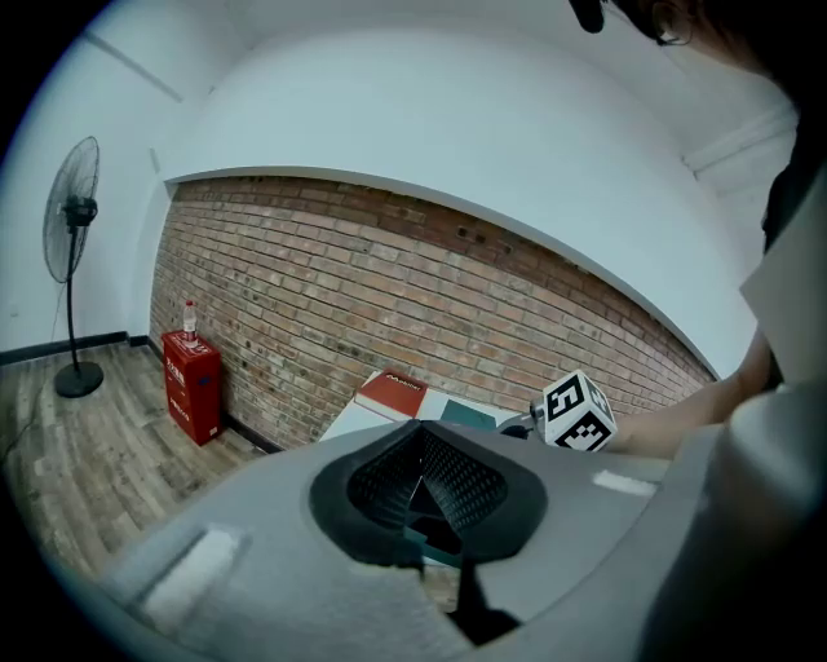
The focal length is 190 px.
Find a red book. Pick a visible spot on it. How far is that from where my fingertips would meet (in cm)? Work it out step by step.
Where the fingertips would meet: pixel (428, 417), depth ≈ 11.0 cm
Red book: pixel (392, 393), depth ≈ 54.8 cm
Ahead = object depth - fingertip depth = 54.8 - 11.0 = 43.8 cm
Right of the fingertips ≈ -7.4 cm
Down from the fingertips ≈ 13.7 cm
Straight-line distance = √(ahead² + right² + down²) = √(43.8² + (-7.4)² + 13.7²) = 46.5 cm
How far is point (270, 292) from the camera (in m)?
0.764
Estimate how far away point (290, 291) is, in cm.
75.8
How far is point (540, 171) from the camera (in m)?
0.520
